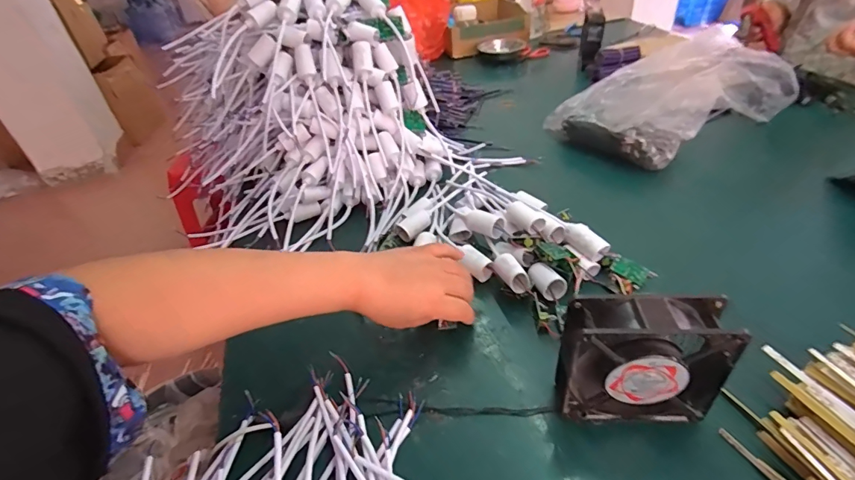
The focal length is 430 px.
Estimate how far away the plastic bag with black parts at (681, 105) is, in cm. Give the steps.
Edge pixels: (573, 142), (774, 53)
Actual size ≈ 39.0 cm
Size in pixels = √((774 - 573)² + (142 - 53)²) = 220 px
Distance from the camera = focal length × actual size / size in pixels = 430 × 39.0 / 220 = 76.2 cm
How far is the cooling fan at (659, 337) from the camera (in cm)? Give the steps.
Edge pixels: (560, 342), (750, 342)
Actual size ≈ 15.7 cm
Size in pixels = 750 - 560 = 190 px
Distance from the camera = focal length × actual size / size in pixels = 430 × 15.7 / 190 = 35.5 cm
